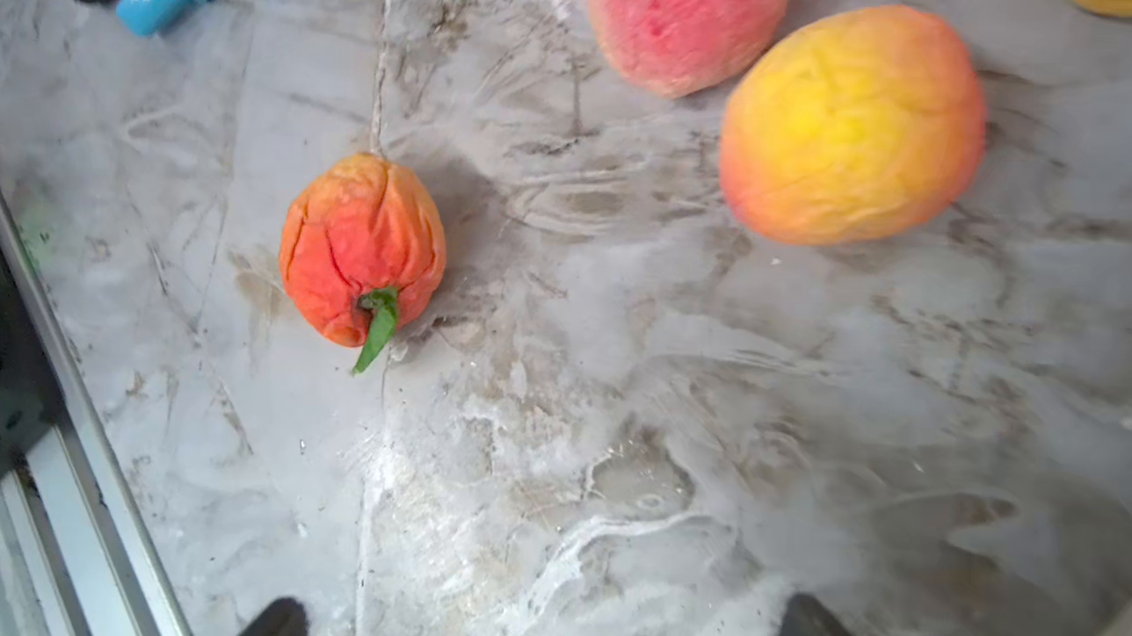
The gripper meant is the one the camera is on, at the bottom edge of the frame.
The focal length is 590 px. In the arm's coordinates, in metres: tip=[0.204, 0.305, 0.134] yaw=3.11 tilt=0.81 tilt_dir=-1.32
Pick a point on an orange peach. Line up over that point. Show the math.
Orange peach: at (852, 132)
Where the gripper would land: (644, 559)
Offset right in the image ≈ 0.068 m
Offset up in the image ≈ 0.106 m
Image right, in the arm's axes = (cos(yaw), sin(yaw)) = (cos(3.11), sin(3.11)) = (-1.000, 0.032)
Image up, in the arm's axes = (-sin(yaw), cos(yaw)) = (-0.032, -1.000)
Move = offset right * image right + offset up * image up = 0.068 * (-1.000, 0.032) + 0.106 * (-0.032, -1.000) = (-0.071, -0.104) m
Goal = tip + move = (0.204, 0.305) + (-0.071, -0.104) = (0.133, 0.201) m
Distance to move = sqrt((-0.071)^2 + (-0.104)^2) = 0.126 m
Lined up before moving (within 0.02 m)? 0.126 >= 0.02, so no
